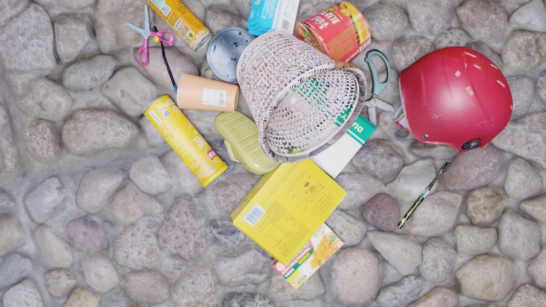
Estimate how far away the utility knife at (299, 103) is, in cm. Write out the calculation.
Edge pixels: (307, 78), (307, 138)
Actual span across the view ≈ 13.6 cm
Apparent span = 138 - 78 = 60 px
Focal length ≈ 390 px
Depth = focal length × actual span / apparent span = 390 × 13.6 / 60 = 88.4 cm
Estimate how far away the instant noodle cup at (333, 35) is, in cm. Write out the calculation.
Edge pixels: (299, 39), (359, 10)
Actual span across the view ≈ 13.9 cm
Apparent span = √((359 - 299)² + (39 - 10)²) = 67 px
Depth = focal length × actual span / apparent span = 390 × 13.9 / 67 = 80.9 cm
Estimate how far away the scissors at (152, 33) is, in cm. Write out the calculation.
Edge pixels: (144, 8), (173, 42)
Actual span across the view ≈ 10.0 cm
Apparent span = √((173 - 144)² + (42 - 8)²) = 45 px
Depth = focal length × actual span / apparent span = 390 × 10.0 / 45 = 86.7 cm
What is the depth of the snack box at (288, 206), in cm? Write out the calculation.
Edge pixels: (319, 167), (255, 243)
Actual span across the view ≈ 21.6 cm
Apparent span = √((319 - 255)² + (243 - 167)²) = 99 px
Depth = focal length × actual span / apparent span = 390 × 21.6 / 99 = 85.1 cm
